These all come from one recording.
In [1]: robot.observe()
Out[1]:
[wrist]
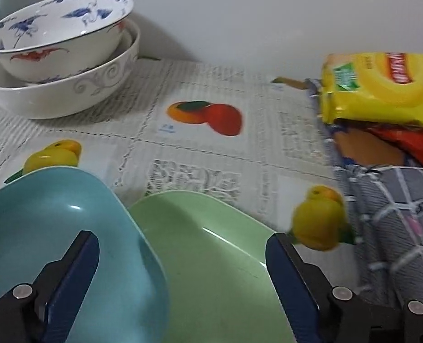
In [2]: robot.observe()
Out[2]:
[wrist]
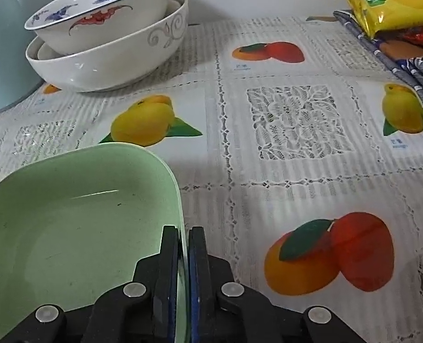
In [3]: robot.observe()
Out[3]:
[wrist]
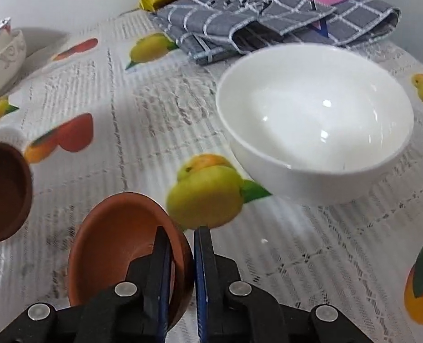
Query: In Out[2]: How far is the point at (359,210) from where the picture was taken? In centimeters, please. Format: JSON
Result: {"estimate_cm": 16.7}
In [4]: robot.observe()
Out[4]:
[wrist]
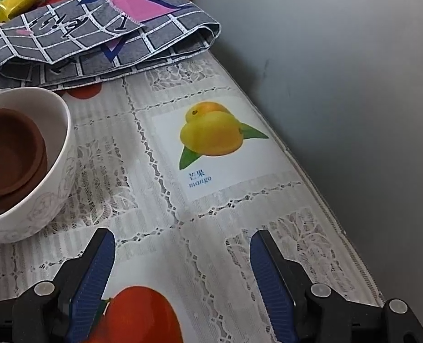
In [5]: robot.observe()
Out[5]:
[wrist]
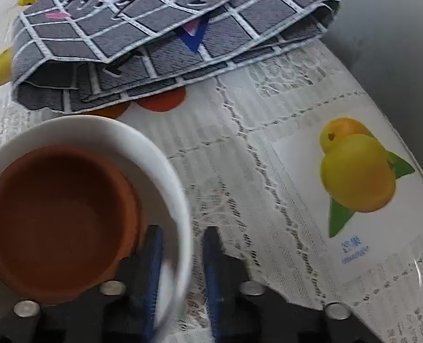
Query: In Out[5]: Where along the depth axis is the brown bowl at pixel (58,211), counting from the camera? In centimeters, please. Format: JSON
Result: {"estimate_cm": 11.2}
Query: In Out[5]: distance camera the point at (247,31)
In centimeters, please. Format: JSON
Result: {"estimate_cm": 18.5}
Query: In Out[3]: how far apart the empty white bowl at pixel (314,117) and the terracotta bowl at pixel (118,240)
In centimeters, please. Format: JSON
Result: {"estimate_cm": 16.6}
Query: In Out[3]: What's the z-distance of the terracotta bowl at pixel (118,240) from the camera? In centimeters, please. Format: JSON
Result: {"estimate_cm": 12.4}
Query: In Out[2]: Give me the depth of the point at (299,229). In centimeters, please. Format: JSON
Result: {"estimate_cm": 16.4}
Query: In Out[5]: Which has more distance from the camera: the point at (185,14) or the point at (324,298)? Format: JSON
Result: {"estimate": "point at (185,14)"}
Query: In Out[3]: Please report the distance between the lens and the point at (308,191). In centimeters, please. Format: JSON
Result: {"estimate_cm": 13.2}
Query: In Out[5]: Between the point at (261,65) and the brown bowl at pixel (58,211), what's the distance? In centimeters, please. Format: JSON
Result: {"estimate_cm": 16.6}
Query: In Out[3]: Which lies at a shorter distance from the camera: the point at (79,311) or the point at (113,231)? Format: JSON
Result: {"estimate": "point at (79,311)"}
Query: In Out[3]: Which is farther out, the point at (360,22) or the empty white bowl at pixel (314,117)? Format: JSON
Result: {"estimate": "point at (360,22)"}
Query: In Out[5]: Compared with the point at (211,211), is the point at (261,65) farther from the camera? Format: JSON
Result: {"estimate": true}
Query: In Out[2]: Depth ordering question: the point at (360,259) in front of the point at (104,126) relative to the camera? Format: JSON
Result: {"estimate": true}
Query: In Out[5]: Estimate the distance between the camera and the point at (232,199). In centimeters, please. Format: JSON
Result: {"estimate_cm": 15.3}
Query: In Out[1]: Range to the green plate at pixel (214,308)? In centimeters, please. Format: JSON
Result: {"estimate_cm": 17.8}
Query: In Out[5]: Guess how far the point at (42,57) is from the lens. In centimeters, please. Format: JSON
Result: {"estimate_cm": 13.6}
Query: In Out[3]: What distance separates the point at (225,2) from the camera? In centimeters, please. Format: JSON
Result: {"estimate_cm": 30.8}
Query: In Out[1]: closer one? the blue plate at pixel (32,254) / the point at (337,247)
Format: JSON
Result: {"estimate": "blue plate at pixel (32,254)"}
